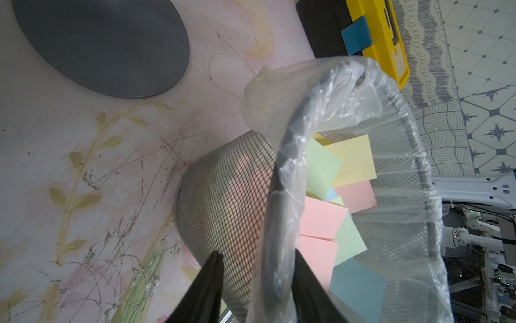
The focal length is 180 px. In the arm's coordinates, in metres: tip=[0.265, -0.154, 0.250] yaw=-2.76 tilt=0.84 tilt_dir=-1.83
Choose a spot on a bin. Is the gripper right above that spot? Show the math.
Bin: pixel (279, 195)
Going straight down, the gripper lands at: (211, 236)
Error right in the image ~ -0.005 m (measured parallel to the ground, though from here the point appears right of the landing spot)
Error up in the image ~ 0.031 m
Image right, in the arm's axes = (cos(yaw), sin(yaw)) = (cos(-2.76), sin(-2.76)) = (-0.928, -0.372)
Image up, in the arm's axes = (-sin(yaw), cos(yaw)) = (0.372, -0.928)
Move = error right * image right + error up * image up = -0.005 * (-0.928, -0.372) + 0.031 * (0.372, -0.928) = (0.016, -0.027) m
New position = tip + move = (0.265, -0.154) + (0.016, -0.027) = (0.281, -0.181) m
Distance to move = sqrt(0.016**2 + (-0.027)**2) = 0.031 m
Lined up (within 0.02 m)? 0.031 >= 0.02, so no
